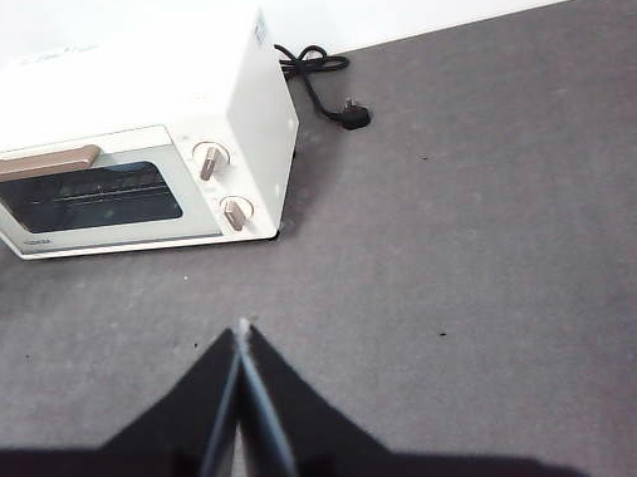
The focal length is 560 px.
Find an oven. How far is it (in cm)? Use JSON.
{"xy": [121, 138], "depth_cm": 55.7}
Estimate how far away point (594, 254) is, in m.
0.52
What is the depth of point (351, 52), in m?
0.90
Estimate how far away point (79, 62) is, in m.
0.68
